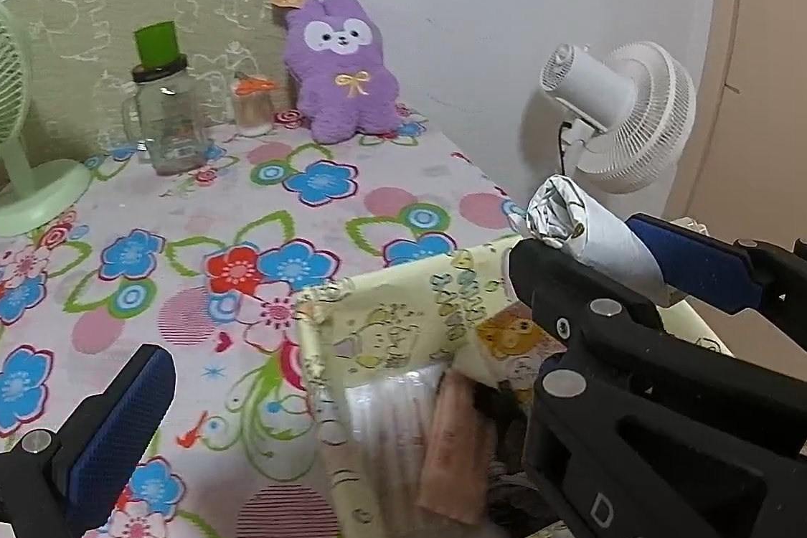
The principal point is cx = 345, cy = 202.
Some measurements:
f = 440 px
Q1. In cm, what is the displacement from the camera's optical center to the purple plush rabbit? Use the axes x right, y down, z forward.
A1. (-2.4, -21.0, 53.3)

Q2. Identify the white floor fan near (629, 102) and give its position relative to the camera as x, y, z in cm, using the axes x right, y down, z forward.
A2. (45.6, -20.0, 60.9)

